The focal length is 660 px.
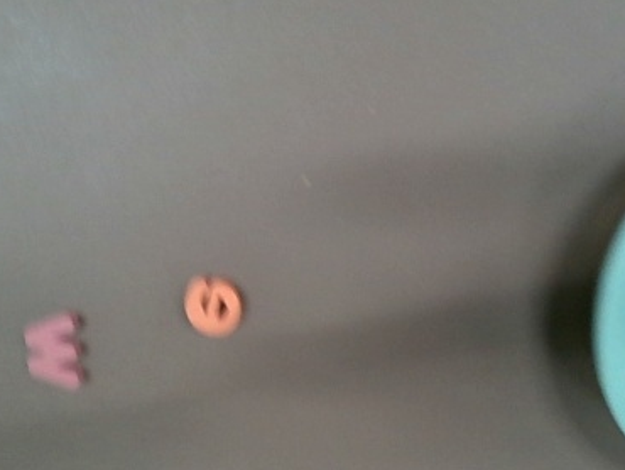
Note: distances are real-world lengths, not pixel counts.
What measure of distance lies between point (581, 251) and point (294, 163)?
14.3 centimetres

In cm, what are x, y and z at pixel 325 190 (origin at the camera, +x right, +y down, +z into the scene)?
(0.6, -2.1, 30.6)

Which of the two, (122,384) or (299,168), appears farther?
(122,384)

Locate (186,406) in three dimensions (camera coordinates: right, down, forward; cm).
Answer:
(-6.3, 8.6, 32.7)

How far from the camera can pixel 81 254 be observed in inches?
12.29

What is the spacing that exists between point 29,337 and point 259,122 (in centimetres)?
15.0

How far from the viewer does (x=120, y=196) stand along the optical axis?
12.09 inches

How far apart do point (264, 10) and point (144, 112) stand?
0.230 feet

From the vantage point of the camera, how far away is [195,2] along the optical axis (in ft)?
0.955

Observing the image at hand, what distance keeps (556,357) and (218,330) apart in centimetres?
16.7

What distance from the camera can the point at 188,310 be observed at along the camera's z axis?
31.3 centimetres

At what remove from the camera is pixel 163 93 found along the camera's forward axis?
0.298 metres

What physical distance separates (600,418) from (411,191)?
154mm

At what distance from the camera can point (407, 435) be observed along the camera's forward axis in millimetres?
328

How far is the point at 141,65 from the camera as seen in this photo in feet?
0.972

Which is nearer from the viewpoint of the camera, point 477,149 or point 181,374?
point 477,149

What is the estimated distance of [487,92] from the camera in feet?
0.973

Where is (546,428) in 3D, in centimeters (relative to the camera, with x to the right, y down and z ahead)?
(12.0, 9.9, 32.7)

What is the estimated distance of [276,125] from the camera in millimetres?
301

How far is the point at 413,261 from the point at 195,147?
115 millimetres
